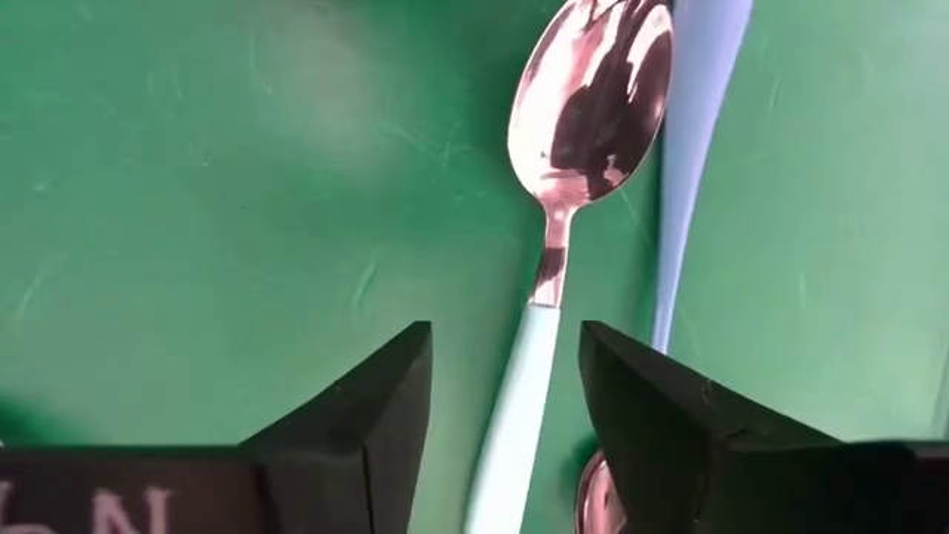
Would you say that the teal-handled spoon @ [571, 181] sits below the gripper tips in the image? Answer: No.
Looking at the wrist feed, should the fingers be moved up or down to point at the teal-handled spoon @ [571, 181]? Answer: Up.
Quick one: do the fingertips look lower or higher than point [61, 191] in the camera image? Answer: Lower.
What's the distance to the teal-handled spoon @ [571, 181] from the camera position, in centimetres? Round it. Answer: Roughly 13 cm.
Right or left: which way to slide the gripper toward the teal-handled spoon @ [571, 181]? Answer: Right.
